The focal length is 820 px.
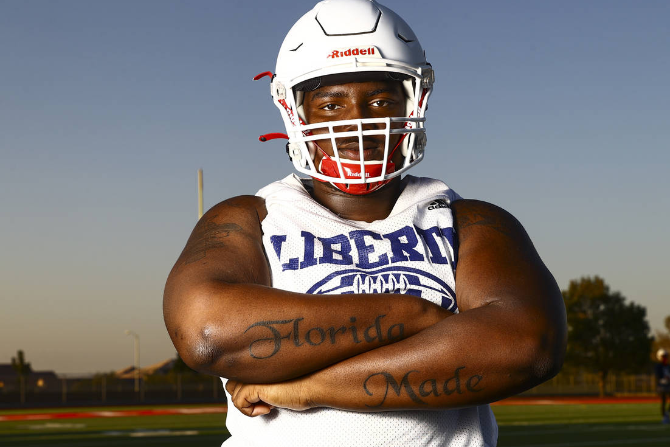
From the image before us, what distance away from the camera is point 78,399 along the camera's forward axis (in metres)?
34.0

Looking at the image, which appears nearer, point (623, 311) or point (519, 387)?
point (519, 387)

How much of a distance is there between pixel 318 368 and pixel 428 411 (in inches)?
11.1

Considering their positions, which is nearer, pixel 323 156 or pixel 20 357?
pixel 323 156

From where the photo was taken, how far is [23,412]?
24.4 metres

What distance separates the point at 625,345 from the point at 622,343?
0.97 ft

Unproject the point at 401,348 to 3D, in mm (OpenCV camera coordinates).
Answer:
(147, 277, 1806)

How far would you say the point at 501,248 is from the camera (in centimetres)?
202

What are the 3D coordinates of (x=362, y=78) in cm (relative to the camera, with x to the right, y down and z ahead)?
(7, -38, 213)

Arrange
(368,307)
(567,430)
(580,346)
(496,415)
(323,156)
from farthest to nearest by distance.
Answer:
(580,346) > (496,415) > (567,430) > (323,156) > (368,307)

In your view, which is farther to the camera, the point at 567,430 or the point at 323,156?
the point at 567,430

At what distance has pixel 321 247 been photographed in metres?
1.97

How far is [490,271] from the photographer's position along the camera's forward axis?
1.96 meters

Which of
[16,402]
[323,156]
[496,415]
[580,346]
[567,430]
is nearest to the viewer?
[323,156]

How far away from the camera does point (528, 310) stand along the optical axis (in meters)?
1.87

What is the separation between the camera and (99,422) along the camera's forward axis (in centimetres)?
1694

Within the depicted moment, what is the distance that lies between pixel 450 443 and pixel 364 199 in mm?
658

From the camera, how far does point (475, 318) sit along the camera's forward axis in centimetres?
184

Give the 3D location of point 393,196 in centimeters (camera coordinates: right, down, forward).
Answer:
(16, -7, 221)

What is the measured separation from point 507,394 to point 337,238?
0.55 metres

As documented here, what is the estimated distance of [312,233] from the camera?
2013 millimetres

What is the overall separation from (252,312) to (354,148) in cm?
53

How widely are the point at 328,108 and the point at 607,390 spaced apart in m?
54.1
